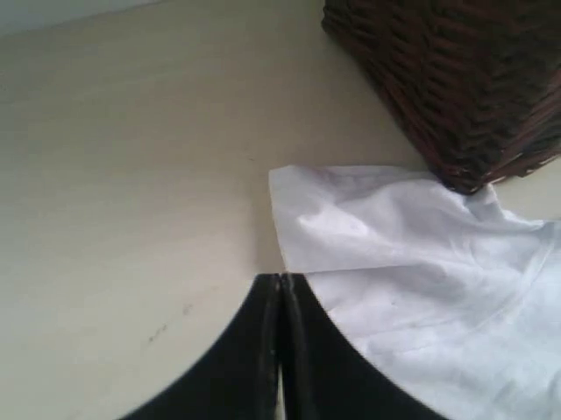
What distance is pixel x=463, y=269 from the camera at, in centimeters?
I'd say 29.8 cm.
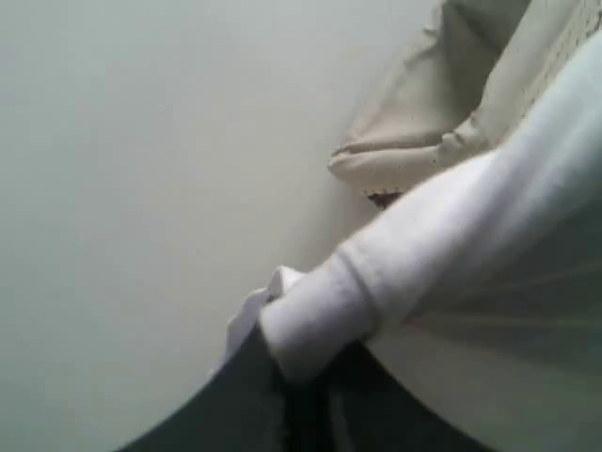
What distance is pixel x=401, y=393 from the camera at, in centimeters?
I'd say 7.4 cm.
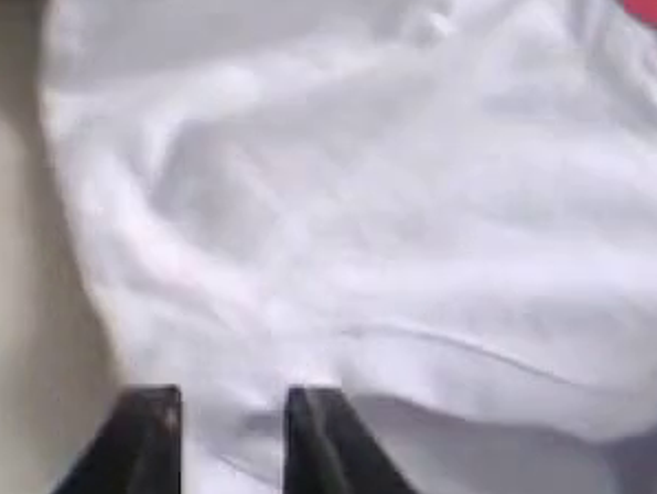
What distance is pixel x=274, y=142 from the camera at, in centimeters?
I'd say 30.4 cm.
